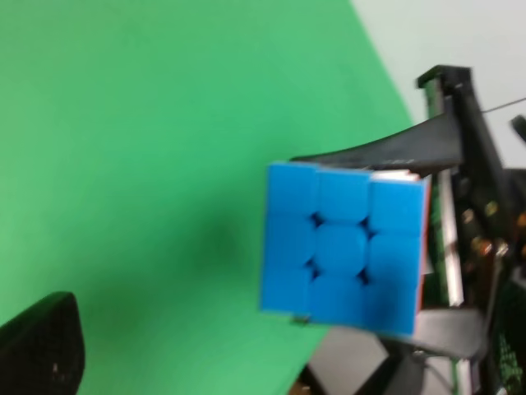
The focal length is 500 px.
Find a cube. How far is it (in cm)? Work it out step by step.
Position in the image: (340, 243)
Endpoints: (316, 247), (366, 251)
Span in the image = √((366 − 316)² + (251 − 247)²) = 50 px
Actual span ≈ 1.8 cm
Depth = focal length × actual span ÷ span in the image = 500 × 1.8 ÷ 50 = 18.0 cm
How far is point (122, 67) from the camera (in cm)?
44.9
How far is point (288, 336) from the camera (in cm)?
51.7
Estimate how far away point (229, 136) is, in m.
0.503
